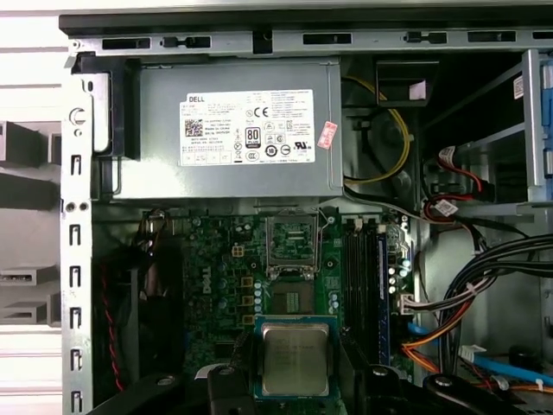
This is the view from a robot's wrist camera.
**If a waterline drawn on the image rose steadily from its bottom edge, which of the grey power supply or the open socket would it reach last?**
The grey power supply.

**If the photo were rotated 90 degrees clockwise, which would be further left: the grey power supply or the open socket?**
The open socket.

